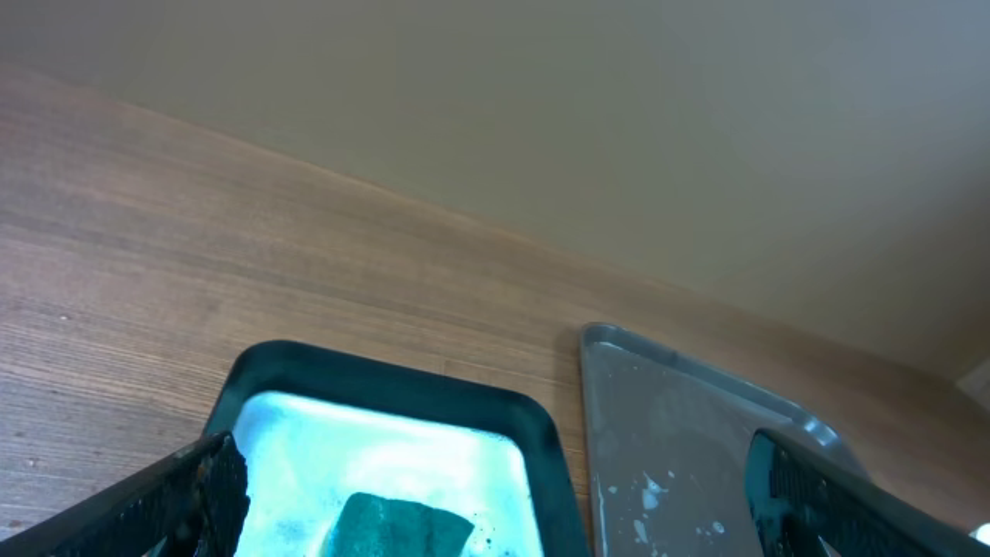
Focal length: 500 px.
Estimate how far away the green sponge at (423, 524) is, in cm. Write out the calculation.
Physical span ≈ 6.1 cm
Edge pixels: (336, 524), (471, 524)
Span in pixels = 471 - 336 = 135 px
Distance = focal length × physical span / span in pixels = 500 × 6.1 / 135 = 22.6 cm
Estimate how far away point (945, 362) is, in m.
0.879
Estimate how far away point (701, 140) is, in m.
0.610
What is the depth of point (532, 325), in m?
0.472
